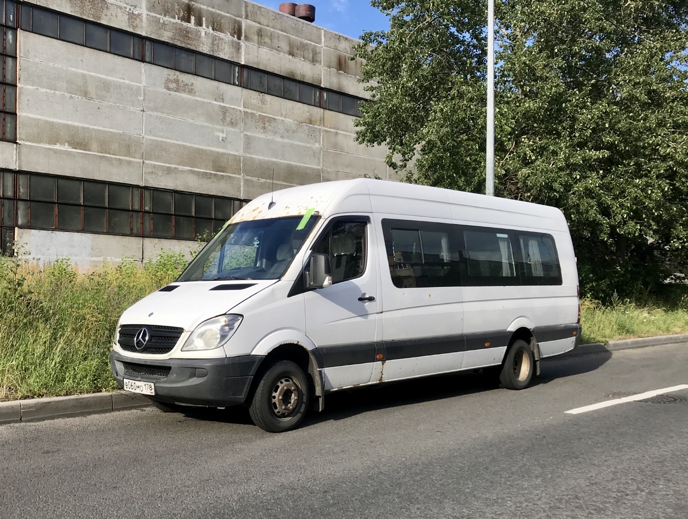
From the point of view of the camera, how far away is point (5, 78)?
2208cm

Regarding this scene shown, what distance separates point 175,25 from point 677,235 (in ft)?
63.3

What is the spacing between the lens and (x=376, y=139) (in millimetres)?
20141

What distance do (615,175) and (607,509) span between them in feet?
46.3

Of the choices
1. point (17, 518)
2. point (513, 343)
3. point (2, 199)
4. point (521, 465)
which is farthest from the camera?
point (2, 199)

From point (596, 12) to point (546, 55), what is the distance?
186cm

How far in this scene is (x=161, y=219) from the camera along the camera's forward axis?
85.8 ft

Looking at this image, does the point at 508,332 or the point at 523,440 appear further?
the point at 508,332

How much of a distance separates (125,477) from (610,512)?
332 centimetres

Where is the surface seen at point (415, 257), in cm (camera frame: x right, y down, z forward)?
(81, -2, 770)

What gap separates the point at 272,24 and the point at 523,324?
77.2 feet

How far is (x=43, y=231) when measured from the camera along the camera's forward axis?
2292 centimetres

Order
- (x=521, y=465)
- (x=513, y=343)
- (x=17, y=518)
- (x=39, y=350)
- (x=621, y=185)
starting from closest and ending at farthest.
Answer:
1. (x=17, y=518)
2. (x=521, y=465)
3. (x=39, y=350)
4. (x=513, y=343)
5. (x=621, y=185)

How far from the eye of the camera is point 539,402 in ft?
26.7

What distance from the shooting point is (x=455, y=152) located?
54.6 feet

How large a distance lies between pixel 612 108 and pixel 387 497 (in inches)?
551

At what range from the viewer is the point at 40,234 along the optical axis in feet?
75.0

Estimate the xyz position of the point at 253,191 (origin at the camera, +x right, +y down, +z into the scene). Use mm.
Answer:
(-3860, -2909, 28812)

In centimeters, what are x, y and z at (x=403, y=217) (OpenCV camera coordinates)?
(68, -48, 771)

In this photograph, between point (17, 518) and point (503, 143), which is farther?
point (503, 143)

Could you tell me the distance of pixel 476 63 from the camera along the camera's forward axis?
18.9 metres

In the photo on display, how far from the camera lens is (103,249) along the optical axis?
24.4 m
